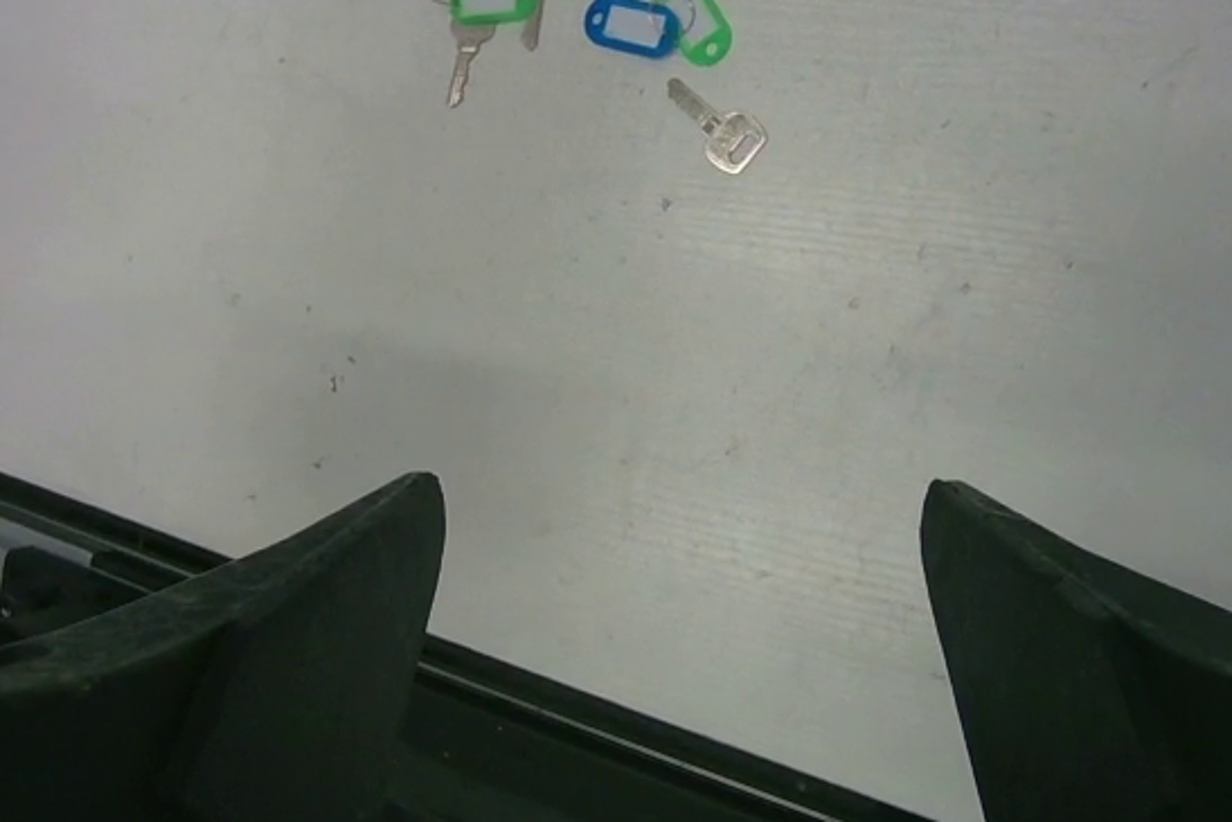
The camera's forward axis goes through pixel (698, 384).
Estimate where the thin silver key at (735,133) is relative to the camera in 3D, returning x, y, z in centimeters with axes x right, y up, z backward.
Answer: (1.6, 10.6, -37.4)
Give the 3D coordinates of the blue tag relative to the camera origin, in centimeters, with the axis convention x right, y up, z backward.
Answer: (-3.2, 15.9, -39.2)
